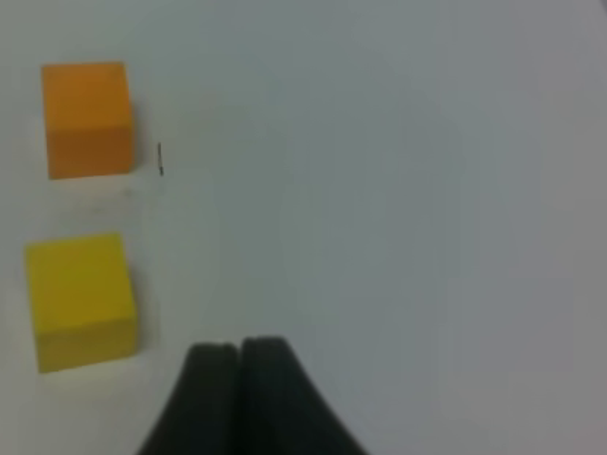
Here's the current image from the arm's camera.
What is the depth gap between the gripper fingertips and the yellow cube at (79,300), along the approach direction only? Answer in a sentence.
Answer: The forward distance from the fingertips along the approach axis to the yellow cube at (79,300) is 21.3 centimetres.
Test item: indicate whether the orange cube at (87,117) is located left or right of the gripper. Answer in a sentence.
Answer: To reach the orange cube at (87,117), the hand has to go left.
Where does the yellow cube at (79,300) sit laterally compared with the fingertips? Answer in a sentence.
Answer: The side-to-side move that centers the gripper on the yellow cube at (79,300) is 4.5 centimetres left.
